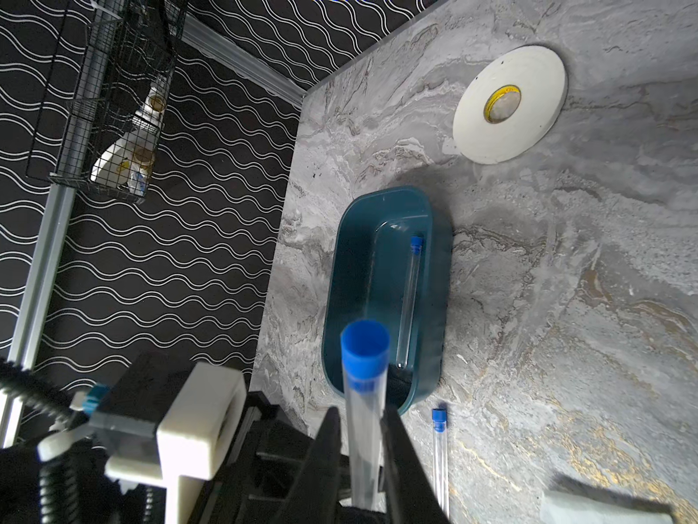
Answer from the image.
Check: the surface at [407, 325] nearer than 70cm to camera? Reply YES or NO.
YES

how far away is the surface at [209, 471] from the camera in this shot
Reply in plain English.
It's 11.7cm away.

Estimate the distance that separates the surface at [351, 109] and the surface at [477, 402]. Reply in plain English.
roughly 51.4cm

I want to know how far the surface at [422, 311] is from the camera. Reply in plain English.
I'd estimate 29.4cm.

